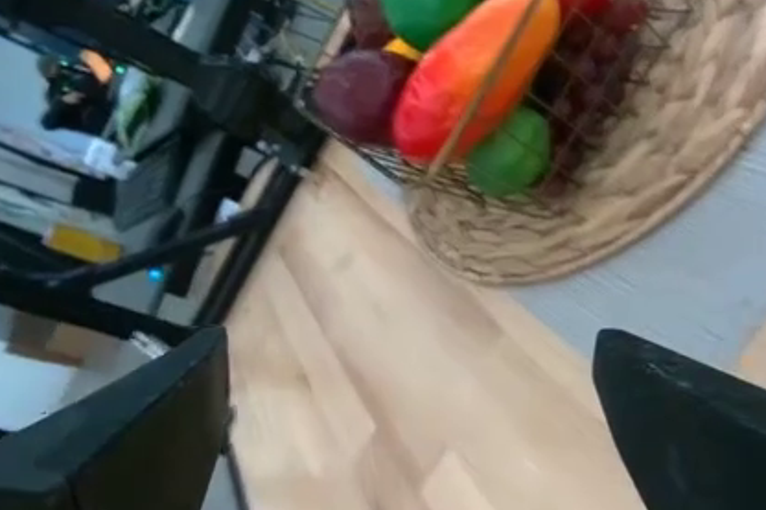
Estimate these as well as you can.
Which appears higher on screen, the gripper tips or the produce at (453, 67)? The produce at (453, 67) is higher in the picture.
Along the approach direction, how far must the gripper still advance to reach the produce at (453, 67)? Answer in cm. Looking down the gripper's axis, the fingertips are behind the produce at (453, 67) by 25.4 cm.
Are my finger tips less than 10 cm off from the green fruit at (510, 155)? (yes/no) No.
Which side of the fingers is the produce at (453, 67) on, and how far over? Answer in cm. Taken left-right from the claw, the produce at (453, 67) is located 3.9 cm right.
